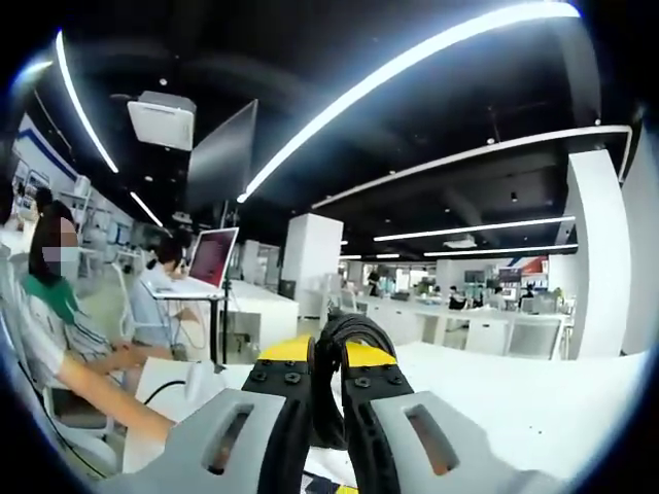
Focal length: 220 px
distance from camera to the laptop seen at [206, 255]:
31.8 in
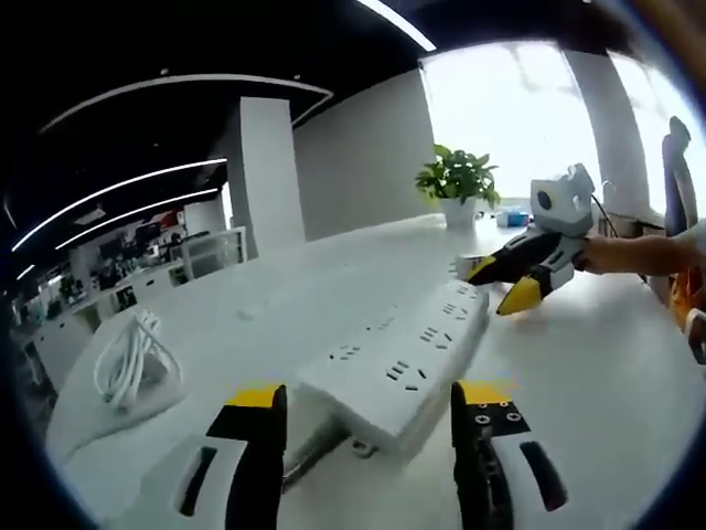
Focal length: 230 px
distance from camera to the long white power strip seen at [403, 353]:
5.8 in
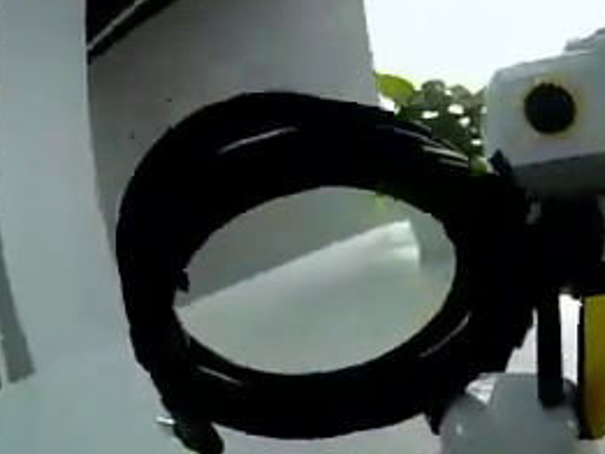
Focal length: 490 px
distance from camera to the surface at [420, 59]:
91.5 in
